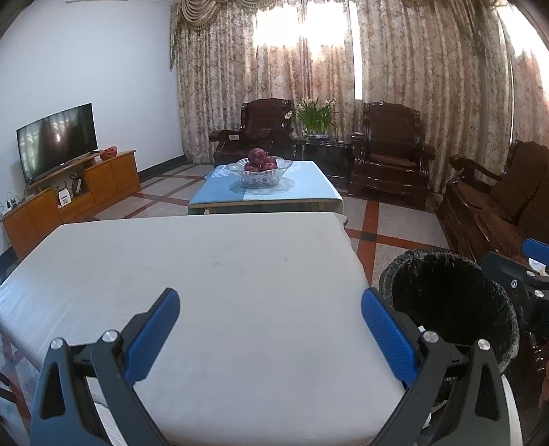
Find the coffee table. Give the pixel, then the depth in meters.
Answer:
(269, 191), 0.864 meters

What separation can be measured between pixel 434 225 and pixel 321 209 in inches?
56.06

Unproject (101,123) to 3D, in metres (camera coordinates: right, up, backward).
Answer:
(-2.411, 1.424, -2.168)

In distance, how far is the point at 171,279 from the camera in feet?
1.434

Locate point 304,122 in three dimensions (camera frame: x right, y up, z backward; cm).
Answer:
(32.3, 108.8, -222.2)

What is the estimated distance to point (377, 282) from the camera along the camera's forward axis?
3.519 ft

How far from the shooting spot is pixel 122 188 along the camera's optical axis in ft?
8.221

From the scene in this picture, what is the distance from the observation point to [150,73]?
269.2 cm

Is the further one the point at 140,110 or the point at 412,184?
the point at 140,110

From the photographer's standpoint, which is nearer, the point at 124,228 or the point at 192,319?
the point at 192,319

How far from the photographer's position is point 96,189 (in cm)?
211.1

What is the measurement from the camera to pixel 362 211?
72.22 inches

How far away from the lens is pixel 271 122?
2.740 meters

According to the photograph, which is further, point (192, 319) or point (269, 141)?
point (269, 141)

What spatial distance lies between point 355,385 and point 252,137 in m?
2.788

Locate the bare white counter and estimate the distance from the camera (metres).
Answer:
(197,282), 0.429 metres

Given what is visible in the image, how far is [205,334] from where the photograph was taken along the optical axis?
12.52 inches

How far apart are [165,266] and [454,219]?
1.810m

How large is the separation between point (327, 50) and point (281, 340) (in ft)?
10.269
